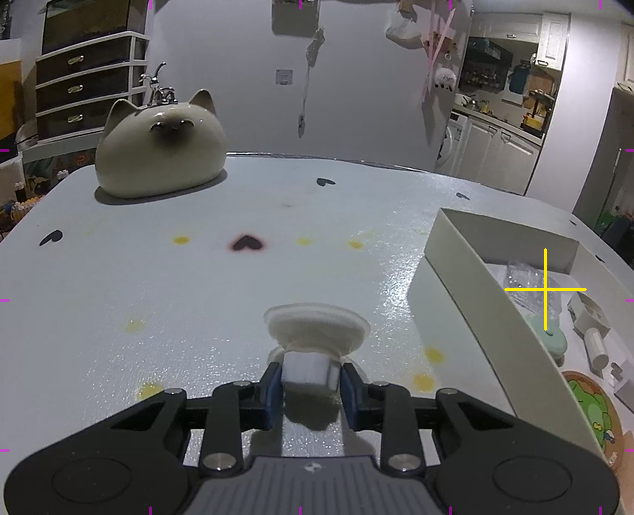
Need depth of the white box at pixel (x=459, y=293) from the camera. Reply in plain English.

Looks like 23.8 cm.

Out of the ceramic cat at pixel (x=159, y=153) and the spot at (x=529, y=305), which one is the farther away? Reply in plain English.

Probably the ceramic cat at pixel (x=159, y=153).

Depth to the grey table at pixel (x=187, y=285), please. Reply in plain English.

21.4 cm.

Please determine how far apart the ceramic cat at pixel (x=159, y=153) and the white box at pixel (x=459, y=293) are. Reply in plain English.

My estimate is 33.1 cm.

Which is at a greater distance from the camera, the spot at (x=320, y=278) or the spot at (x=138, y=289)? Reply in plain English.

the spot at (x=320, y=278)

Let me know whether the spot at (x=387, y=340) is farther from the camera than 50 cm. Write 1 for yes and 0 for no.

0

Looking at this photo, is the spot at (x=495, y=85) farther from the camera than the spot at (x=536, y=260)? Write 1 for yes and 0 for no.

1

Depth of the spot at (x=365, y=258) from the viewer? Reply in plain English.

The spot at (x=365, y=258) sits about 27.9 cm away.

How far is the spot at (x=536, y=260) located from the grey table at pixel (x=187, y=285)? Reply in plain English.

About 39.2 cm apart.

